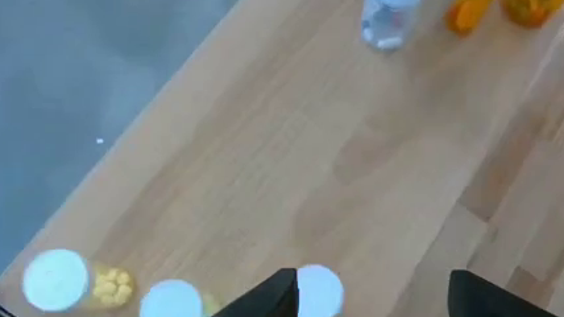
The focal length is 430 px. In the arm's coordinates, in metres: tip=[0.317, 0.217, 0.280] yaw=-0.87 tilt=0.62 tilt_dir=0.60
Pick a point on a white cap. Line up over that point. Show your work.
White cap: at (54, 283)
Where the gripper would land: (342, 314)
Gap right in the picture ≈ -0.129 m
Gap up in the picture ≈ 0.010 m
Picture right, in the arm's axes = (cos(yaw), sin(yaw)) = (cos(-0.87), sin(-0.87)) = (0.645, -0.764)
Picture up, in the arm's axes = (-sin(yaw), cos(yaw)) = (0.764, 0.645)
Move = gap right × picture right + gap up × picture up = -0.129 × (0.645, -0.764) + 0.010 × (0.764, 0.645) = (-0.076, 0.105) m
Goal = tip + move = (0.317, 0.217) + (-0.076, 0.105) = (0.241, 0.322) m
Distance to move = √((-0.076)² + 0.105²) = 0.130 m
Lined up to begin with (within 0.02 m)? 0.130 ≥ 0.02, so no
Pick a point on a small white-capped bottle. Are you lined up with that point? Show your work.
Small white-capped bottle: at (390, 19)
Where the gripper would land: (342, 314)
Gap right in the picture ≈ 0.028 m
Gap up in the picture ≈ 0.182 m
Picture right, in the arm's axes = (cos(yaw), sin(yaw)) = (cos(-0.87), sin(-0.87)) = (0.645, -0.764)
Picture up, in the arm's axes = (-sin(yaw), cos(yaw)) = (0.764, 0.645)
Move = gap right × picture right + gap up × picture up = 0.028 × (0.645, -0.764) + 0.182 × (0.764, 0.645) = (0.157, 0.096) m
Goal = tip + move = (0.317, 0.217) + (0.157, 0.096) = (0.474, 0.313) m
Distance to move = √(0.157² + 0.096²) = 0.184 m
Lined up (within 0.02 m)? 0.184 ≥ 0.02, so no
